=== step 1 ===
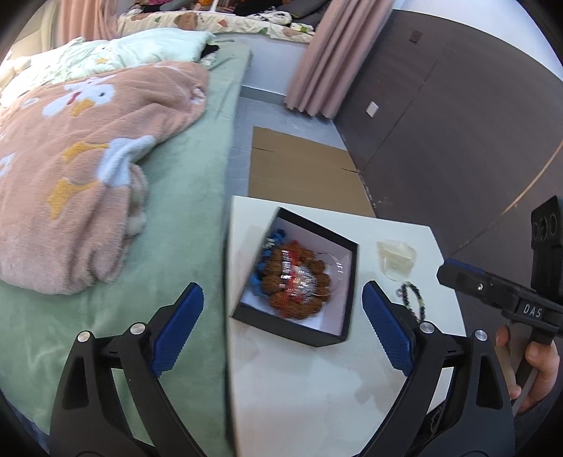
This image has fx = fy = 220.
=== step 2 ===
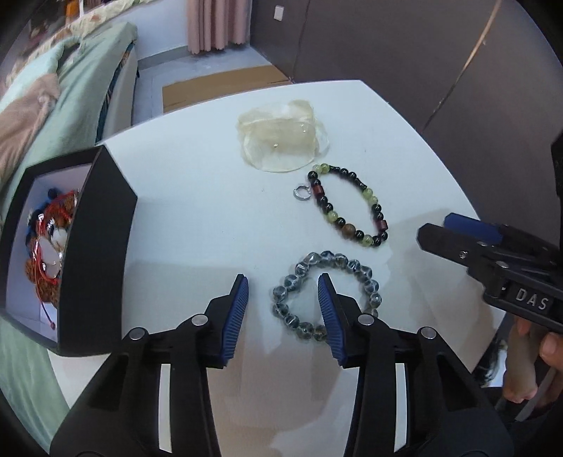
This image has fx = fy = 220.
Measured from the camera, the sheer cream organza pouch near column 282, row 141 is 16.5cm away.
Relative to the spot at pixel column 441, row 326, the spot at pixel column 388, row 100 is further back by 42.9cm.
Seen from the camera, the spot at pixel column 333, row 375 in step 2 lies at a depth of 10.9cm.
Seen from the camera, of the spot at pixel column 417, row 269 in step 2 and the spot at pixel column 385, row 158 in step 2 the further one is the spot at pixel column 385, row 158 in step 2.
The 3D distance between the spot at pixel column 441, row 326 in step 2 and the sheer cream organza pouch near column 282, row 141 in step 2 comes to 20.3cm.
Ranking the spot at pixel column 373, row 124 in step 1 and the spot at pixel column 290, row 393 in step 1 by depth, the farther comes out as the spot at pixel column 373, row 124 in step 1.
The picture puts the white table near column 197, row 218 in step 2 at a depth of 14.2cm.
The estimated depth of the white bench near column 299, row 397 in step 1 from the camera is 17.4cm.
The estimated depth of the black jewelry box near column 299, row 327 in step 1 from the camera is 17.1cm.
